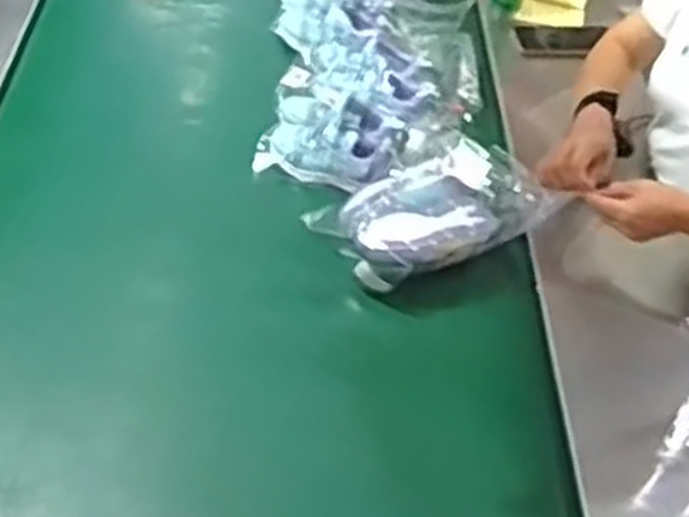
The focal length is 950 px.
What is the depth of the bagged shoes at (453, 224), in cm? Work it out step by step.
Edge pixels: (304, 220), (569, 196)
Real size ~ 36.5 cm
Size in pixels = sqrt((569 - 304)**2 + (220 - 196)**2) = 266 px
Depth = focal length * real size / size in pixels = 950 * 36.5 / 266 = 130.4 cm
